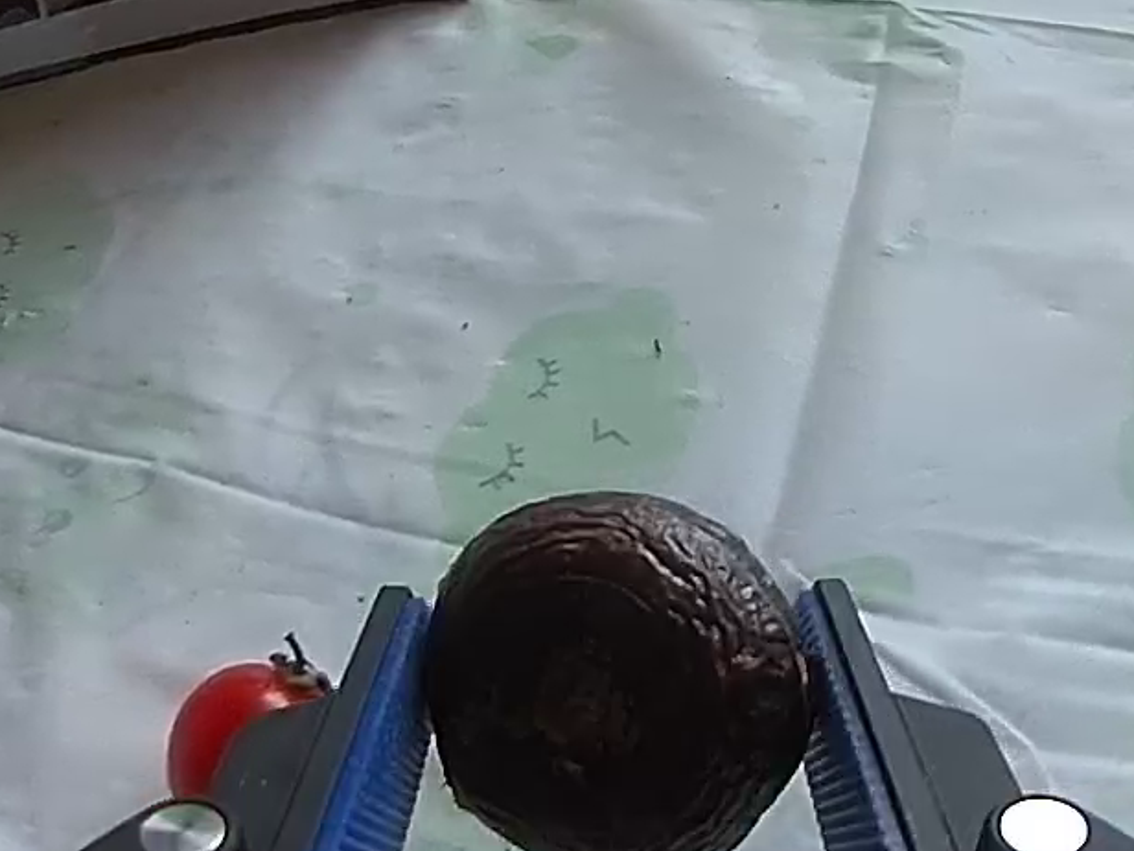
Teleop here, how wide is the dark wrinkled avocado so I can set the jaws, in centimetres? 3.9
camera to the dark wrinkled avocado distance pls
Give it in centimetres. 10.2
